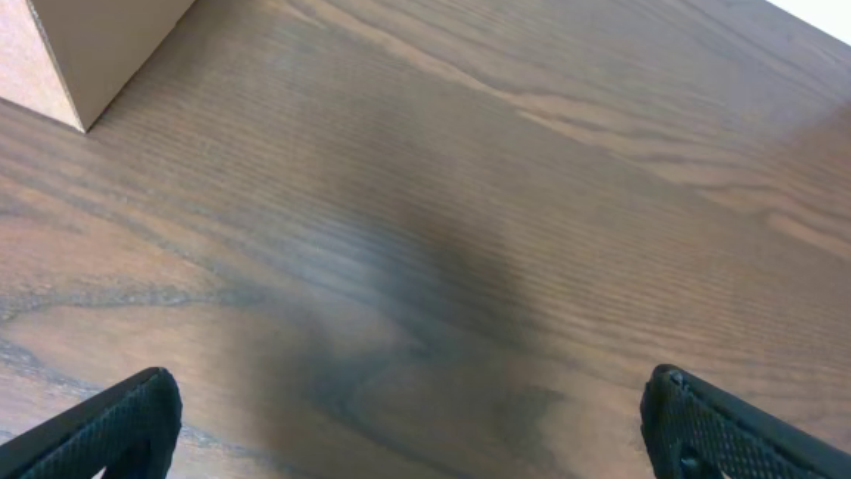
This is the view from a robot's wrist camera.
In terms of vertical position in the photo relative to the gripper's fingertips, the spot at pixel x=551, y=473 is further down.
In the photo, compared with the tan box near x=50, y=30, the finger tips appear lower.
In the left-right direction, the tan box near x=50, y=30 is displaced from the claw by 13.4 centimetres left.
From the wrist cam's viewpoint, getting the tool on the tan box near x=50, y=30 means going up.
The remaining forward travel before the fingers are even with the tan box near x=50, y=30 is 12.0 centimetres.
